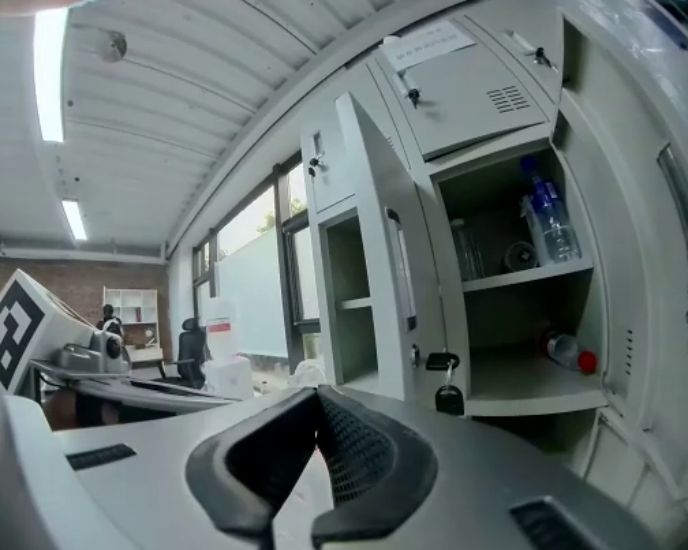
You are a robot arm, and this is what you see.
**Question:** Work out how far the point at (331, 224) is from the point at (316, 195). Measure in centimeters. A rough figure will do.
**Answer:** about 9 cm

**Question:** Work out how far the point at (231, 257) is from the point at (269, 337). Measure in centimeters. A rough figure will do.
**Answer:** about 121 cm

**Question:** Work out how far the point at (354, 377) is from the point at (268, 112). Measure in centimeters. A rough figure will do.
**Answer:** about 189 cm

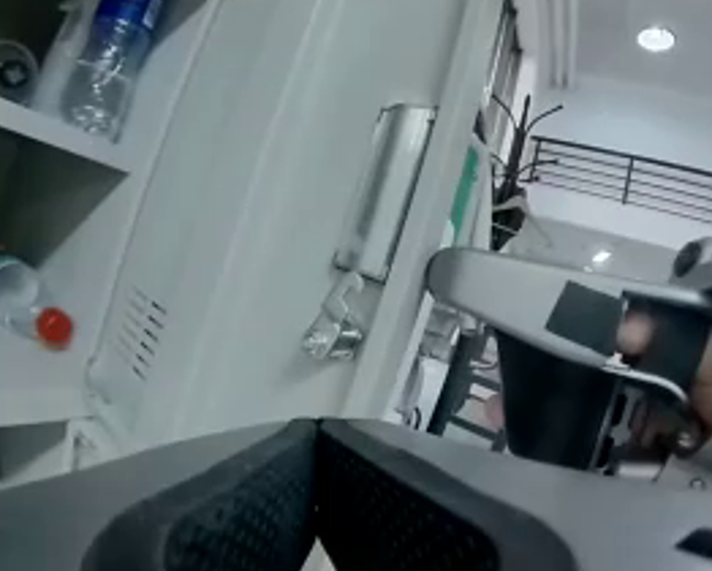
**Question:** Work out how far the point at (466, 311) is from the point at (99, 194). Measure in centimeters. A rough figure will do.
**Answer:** about 37 cm

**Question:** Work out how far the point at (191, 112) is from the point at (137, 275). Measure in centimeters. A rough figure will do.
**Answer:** about 15 cm

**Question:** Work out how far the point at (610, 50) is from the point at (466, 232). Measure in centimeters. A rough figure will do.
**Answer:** about 580 cm

